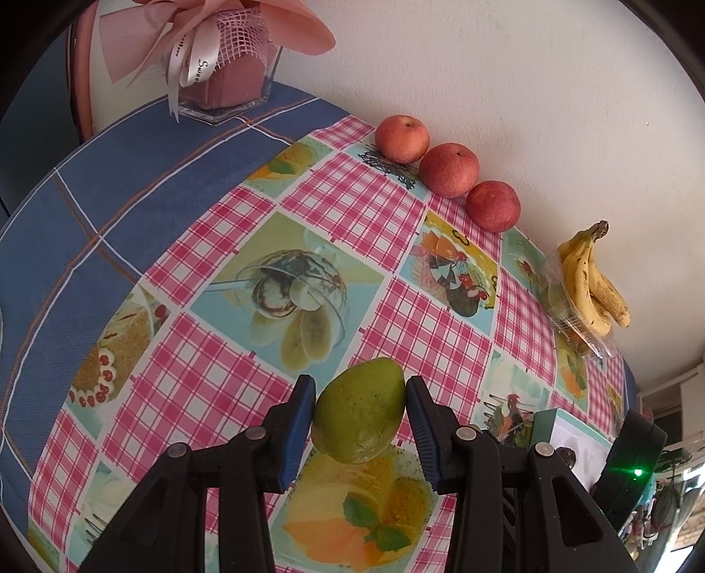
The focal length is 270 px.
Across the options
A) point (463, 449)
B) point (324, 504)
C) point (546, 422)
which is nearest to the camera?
point (463, 449)

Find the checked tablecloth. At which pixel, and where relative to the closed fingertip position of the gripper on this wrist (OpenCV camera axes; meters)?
(212, 388), offset (-0.093, 0.016, 0.021)

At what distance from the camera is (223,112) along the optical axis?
0.244 metres

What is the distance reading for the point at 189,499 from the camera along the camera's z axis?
0.163 feet

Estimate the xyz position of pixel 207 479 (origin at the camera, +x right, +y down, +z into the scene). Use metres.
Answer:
(-0.046, 0.052, 0.062)

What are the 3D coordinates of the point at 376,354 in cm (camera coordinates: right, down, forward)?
(1.5, 3.3, 20.3)

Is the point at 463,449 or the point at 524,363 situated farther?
the point at 524,363

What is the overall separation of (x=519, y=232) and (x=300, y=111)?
0.391 metres

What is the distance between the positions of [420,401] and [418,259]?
0.589ft

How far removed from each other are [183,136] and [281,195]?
0.545ft

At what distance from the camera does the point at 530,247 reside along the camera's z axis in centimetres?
37.5

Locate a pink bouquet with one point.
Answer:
(220,53)

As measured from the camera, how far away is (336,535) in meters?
0.138

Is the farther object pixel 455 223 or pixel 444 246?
pixel 455 223

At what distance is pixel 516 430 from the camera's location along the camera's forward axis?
224 mm

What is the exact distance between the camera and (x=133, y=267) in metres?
0.156

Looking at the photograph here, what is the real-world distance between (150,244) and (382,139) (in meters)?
0.289

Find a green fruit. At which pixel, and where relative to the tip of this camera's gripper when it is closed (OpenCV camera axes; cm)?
(359,410), offset (0.1, 0.6, -2.7)

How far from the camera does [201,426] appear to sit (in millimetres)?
139

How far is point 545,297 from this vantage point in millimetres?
305
